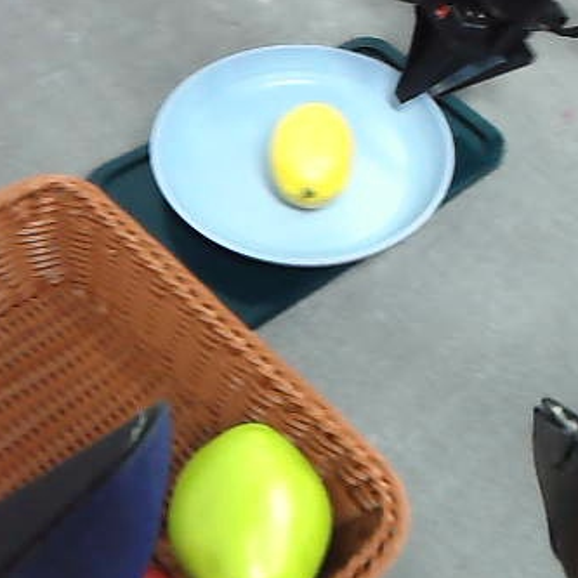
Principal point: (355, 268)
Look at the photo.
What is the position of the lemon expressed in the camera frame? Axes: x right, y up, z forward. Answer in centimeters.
(-2.6, 8.3, 49.6)
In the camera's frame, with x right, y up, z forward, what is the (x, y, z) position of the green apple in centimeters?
(-4.4, -9.8, 33.0)
